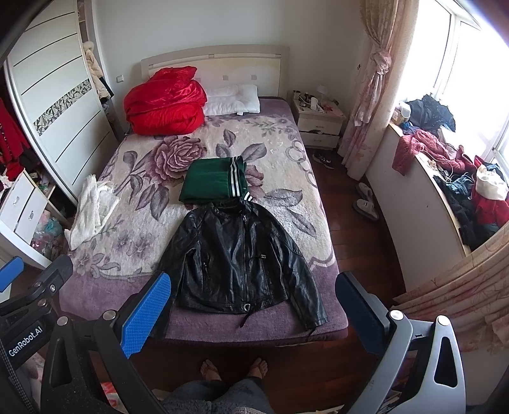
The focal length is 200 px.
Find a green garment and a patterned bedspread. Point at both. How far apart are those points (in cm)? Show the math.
Green garment: at (211, 178), depth ~ 91.1 cm
Patterned bedspread: at (114, 265), depth ~ 72.9 cm
Difference in the image plane ~ 59.5 cm
Depth difference = 91.1 - 72.9 = 18.2 cm
Total distance = sqrt(difference in the image plane**2 + depth difference**2) = sqrt(59.5**2 + 18.2**2) = 62.2 cm
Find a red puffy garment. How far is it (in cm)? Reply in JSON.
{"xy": [165, 105], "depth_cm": 108.3}
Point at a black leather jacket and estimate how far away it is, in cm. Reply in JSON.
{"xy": [230, 259], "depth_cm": 75.9}
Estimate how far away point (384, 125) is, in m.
1.192
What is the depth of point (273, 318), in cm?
65.7
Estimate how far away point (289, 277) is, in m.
0.725
